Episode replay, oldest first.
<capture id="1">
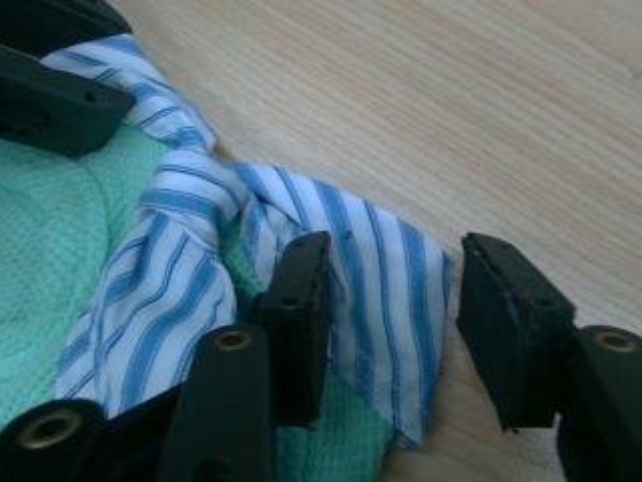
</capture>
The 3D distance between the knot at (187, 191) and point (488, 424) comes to 0.087 m.
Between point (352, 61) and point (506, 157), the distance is 0.054 m.
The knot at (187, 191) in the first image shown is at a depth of 0.098 m.
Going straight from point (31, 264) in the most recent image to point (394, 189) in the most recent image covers 0.101 m.
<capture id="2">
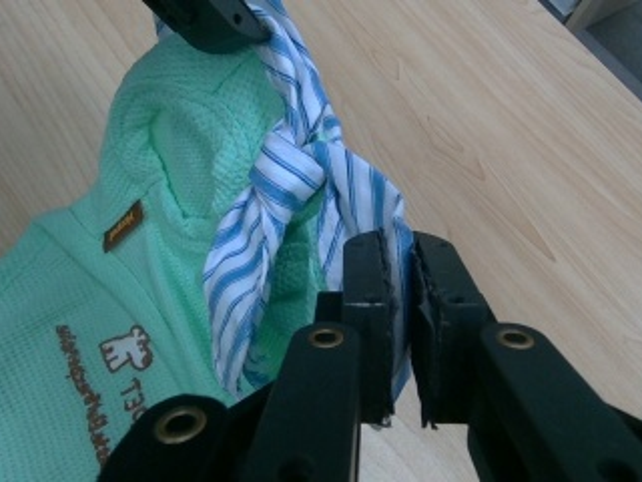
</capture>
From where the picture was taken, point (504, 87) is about 0.332 m away.
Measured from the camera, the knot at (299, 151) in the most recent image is 0.100 m away.
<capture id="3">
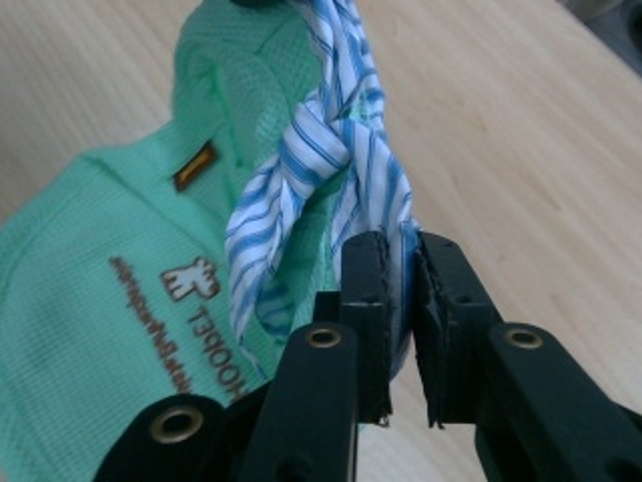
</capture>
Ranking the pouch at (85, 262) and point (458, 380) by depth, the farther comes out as the pouch at (85, 262).
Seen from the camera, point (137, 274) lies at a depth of 0.202 m.
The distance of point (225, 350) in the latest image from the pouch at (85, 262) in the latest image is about 0.074 m.
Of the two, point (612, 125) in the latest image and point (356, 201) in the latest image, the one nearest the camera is point (356, 201) in the latest image.
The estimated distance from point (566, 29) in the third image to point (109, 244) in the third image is 0.398 m.
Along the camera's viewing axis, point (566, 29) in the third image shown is 0.365 m out.
